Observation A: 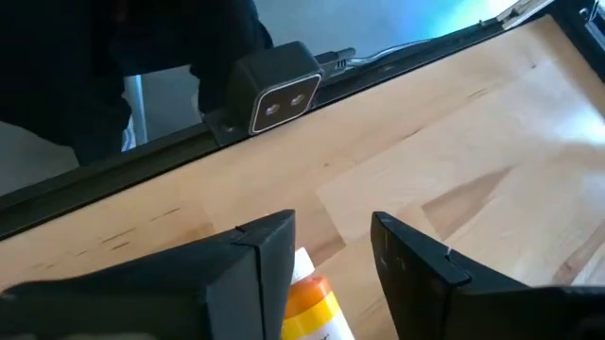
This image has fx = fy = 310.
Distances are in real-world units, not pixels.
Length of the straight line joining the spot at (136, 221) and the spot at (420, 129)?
21.9 cm.

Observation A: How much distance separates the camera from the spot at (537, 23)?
38.1 cm.

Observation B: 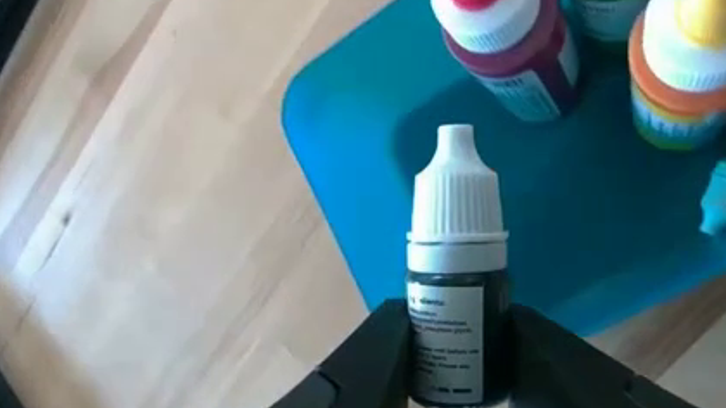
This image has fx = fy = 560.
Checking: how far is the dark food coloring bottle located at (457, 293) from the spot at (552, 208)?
14.3 cm.

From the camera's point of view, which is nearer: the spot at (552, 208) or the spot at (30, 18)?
The spot at (552, 208).

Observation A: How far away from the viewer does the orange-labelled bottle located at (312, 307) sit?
15.3 cm.

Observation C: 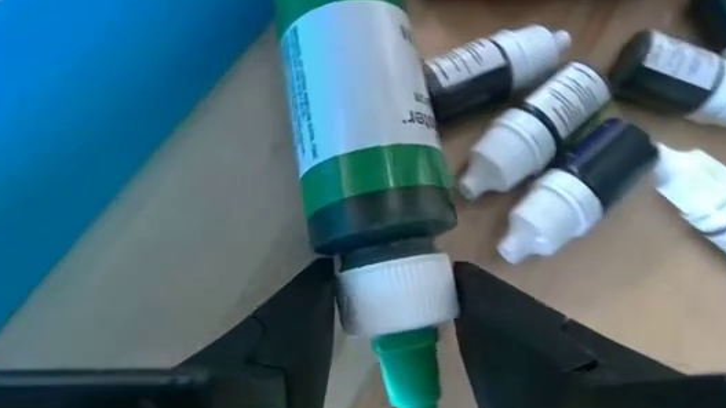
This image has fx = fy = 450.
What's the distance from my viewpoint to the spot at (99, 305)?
11.4 cm.

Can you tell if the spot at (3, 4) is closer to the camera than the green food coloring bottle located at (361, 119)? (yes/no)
Yes.

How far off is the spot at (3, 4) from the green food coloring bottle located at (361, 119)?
6.0 cm.

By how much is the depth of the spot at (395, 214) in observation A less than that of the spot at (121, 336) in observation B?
10.8 cm.

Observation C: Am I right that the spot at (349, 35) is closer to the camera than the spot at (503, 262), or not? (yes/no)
Yes.

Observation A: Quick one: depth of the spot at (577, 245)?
27.6 cm.

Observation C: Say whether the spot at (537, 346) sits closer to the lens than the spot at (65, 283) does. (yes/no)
Yes.

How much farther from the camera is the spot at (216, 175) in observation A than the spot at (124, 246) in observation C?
7.2 cm.

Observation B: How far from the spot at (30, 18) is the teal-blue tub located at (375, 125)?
30.0 cm.

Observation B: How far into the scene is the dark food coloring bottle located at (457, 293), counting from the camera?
9.1 cm.

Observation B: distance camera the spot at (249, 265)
29.3 cm.

